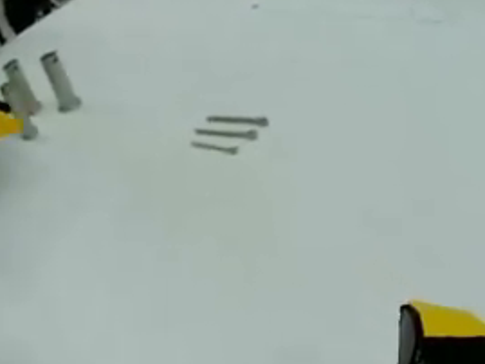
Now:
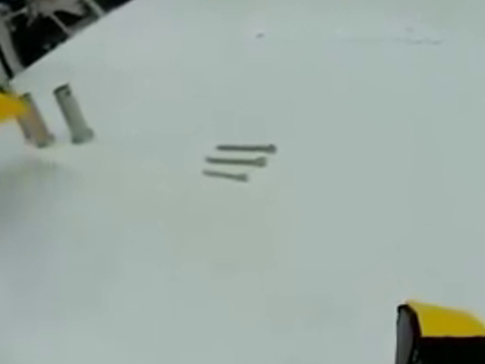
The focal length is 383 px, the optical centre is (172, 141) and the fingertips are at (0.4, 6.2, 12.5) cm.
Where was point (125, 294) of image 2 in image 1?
[111, 272]
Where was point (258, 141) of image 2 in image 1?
[250, 113]
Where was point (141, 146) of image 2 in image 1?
[129, 116]
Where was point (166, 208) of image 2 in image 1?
[154, 180]
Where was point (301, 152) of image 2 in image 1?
[295, 126]
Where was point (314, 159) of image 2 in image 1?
[308, 134]
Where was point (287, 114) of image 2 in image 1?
[283, 87]
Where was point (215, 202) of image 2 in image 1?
[205, 175]
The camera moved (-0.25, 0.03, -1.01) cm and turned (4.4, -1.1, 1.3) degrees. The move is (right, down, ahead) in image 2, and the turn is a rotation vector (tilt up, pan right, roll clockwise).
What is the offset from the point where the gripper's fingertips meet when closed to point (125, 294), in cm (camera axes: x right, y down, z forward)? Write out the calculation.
Match in image 1: (111, 272)
Lens distortion: too large to triangulate
Depth ≈ 23.4 cm
Right of the camera ≈ -3.0 cm
Down from the camera ≈ 10.0 cm
From the fingertips = (right, down, depth) − fingertips = (-3.0, 10.0, 23.4) − (0.4, 6.2, 12.5) = (-3.4, 3.8, 10.9) cm
If I closed now, would that point be between the fingertips? no
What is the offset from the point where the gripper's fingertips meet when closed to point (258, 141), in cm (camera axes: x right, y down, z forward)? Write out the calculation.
Match in image 1: (250, 113)
Lens distortion: small
Corrected for the turn = (250, 113) rotated by (-4.4, 1.1, -1.3) degrees = (257, 141)
Shift in x = 257 − 258 = -1 px, too small to triangulate
Depth ≈ 33.2 cm
Right of the camera = (x − centre x) × depth ÷ focal length = (258 − 172) × 33.2 ÷ 383 = 7.5 cm
Down from the camera = (y − centre y) × depth ÷ focal length = (141 − 141) × 33.2 ÷ 383 = 0.0 cm
From the fingertips = (right, down, depth) − fingertips = (7.5, 0.0, 33.2) − (0.4, 6.2, 12.5) = (7.1, -6.2, 20.7) cm
If I closed now, would that point be between the fingertips? no
